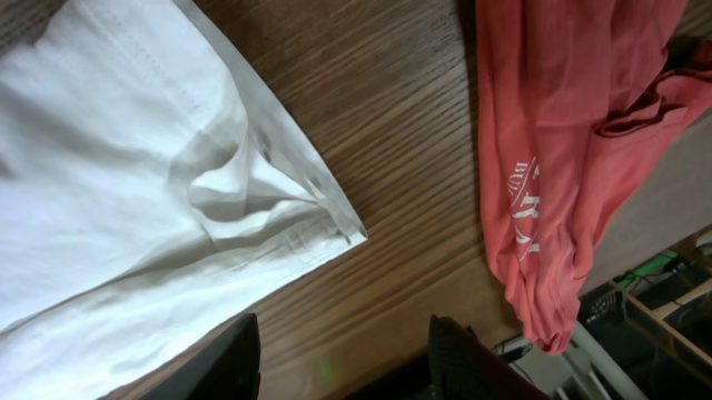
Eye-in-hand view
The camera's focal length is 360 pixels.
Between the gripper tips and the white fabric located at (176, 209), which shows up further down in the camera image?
the gripper tips

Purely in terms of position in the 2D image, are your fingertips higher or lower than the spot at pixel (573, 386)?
higher

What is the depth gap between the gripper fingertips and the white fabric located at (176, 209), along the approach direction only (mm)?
87

